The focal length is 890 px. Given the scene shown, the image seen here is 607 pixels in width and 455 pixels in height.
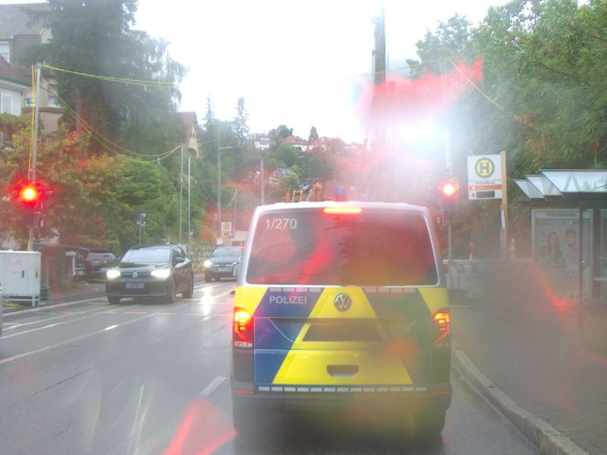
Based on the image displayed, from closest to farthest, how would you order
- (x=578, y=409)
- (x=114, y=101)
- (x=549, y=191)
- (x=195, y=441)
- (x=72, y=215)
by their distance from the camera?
(x=195, y=441) → (x=578, y=409) → (x=549, y=191) → (x=72, y=215) → (x=114, y=101)

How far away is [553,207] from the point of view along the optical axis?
18940 mm

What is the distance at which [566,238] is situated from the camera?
19.0m

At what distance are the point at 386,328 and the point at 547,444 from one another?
1.66m

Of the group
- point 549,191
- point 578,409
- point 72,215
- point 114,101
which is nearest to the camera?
point 578,409

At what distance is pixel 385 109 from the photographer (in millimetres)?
58363

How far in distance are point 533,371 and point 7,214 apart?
89.0 feet

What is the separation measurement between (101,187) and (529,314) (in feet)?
54.9

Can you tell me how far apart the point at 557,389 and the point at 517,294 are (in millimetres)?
13186

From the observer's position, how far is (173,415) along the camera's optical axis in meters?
8.43

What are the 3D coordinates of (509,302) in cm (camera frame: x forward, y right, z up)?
(1869, 438, -151)

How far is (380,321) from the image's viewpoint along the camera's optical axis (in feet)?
22.9

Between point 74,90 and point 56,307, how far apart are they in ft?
105

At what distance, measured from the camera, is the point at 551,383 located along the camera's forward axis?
392 inches

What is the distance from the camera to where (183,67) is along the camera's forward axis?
212ft

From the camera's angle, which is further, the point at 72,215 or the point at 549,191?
the point at 72,215

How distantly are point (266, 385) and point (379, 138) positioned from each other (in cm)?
5111

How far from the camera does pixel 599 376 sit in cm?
1032

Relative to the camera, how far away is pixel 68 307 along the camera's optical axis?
23.8 metres

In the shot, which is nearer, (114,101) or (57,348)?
(57,348)

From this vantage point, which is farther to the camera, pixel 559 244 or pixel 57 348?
pixel 559 244

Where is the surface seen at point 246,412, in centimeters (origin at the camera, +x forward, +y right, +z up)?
(708, -46, -141)

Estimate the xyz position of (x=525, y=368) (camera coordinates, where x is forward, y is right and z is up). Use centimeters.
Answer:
(1114, 281, -170)
